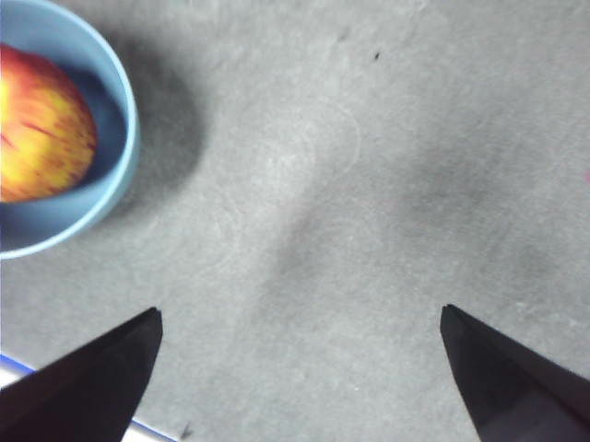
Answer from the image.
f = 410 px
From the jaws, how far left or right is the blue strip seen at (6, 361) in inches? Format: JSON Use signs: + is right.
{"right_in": -6.4}
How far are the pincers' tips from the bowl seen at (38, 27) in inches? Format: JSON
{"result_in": 8.0}
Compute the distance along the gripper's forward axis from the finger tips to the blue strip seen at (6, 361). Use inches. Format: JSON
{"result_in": 3.2}
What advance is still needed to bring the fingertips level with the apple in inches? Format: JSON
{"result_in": 3.3}
